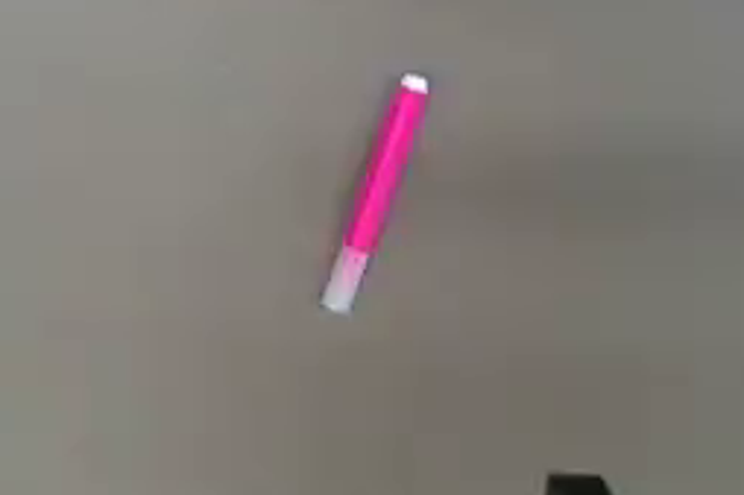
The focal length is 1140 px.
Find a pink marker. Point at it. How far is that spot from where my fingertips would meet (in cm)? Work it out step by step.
Where the fingertips would meet: at (217, 491), depth ~ 15.6 cm
Pink marker: at (376, 197), depth ~ 59.6 cm
Ahead = object depth - fingertip depth = 59.6 - 15.6 = 44.0 cm
Right of the fingertips ~ 6.0 cm
Down from the fingertips ~ -1.1 cm
Distance = sqrt(ahead**2 + right**2 + down**2) = sqrt(44.0**2 + 6.0**2 + (-1.1)**2) = 44.4 cm
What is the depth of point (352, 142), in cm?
60.0
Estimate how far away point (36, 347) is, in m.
0.621
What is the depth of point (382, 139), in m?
0.596
